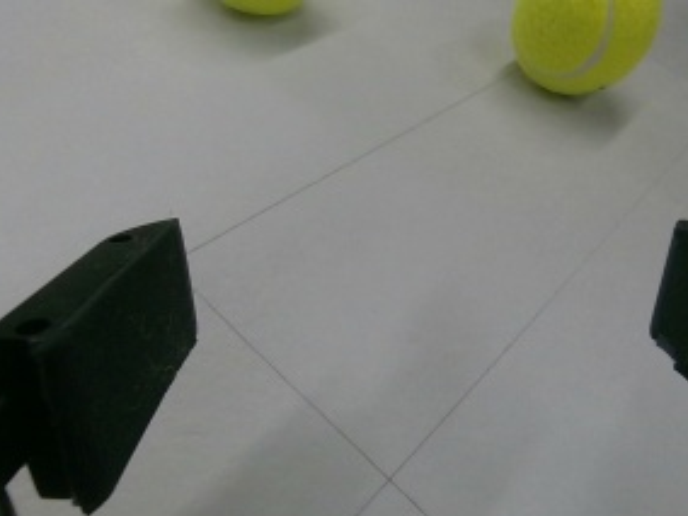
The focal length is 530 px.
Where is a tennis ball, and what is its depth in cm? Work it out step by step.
Position in the image: (580, 39)
Endpoints: (514, 47), (648, 47)
Span in pixels = 648 − 514 = 134 px
True span ≈ 5.9 cm
Distance from the camera = focal length × true span ÷ span in pixels = 530 × 5.9 ÷ 134 = 23.3 cm
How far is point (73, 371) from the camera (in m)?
0.064
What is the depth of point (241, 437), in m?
0.132
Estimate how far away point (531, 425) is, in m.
0.150
